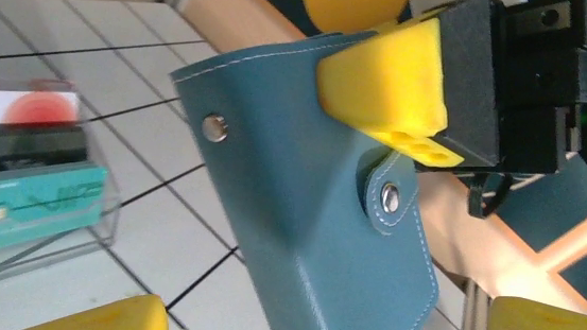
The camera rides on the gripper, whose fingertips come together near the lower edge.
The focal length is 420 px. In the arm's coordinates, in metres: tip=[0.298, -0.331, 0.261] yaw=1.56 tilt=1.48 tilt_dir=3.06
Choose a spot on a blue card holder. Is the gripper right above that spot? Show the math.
Blue card holder: pixel (337, 255)
Spot straight below the gripper: below the image
Error right in the image ~ 0.007 m
Error up in the image ~ 0.025 m
Image right, in the arm's axes = (cos(yaw), sin(yaw)) = (cos(1.56), sin(1.56)) = (0.011, 1.000)
Image up, in the arm's axes = (-sin(yaw), cos(yaw)) = (-1.000, 0.011)
Move = error right * image right + error up * image up = 0.007 * (0.011, 1.000) + 0.025 * (-1.000, 0.011) = (-0.025, 0.007) m
Target = tip + move = (0.298, -0.331) + (-0.025, 0.007) = (0.273, -0.324) m
Distance to move = sqrt((-0.025)**2 + 0.007**2) = 0.026 m
Lined up (within 0.02 m)? 0.026 >= 0.02, so no
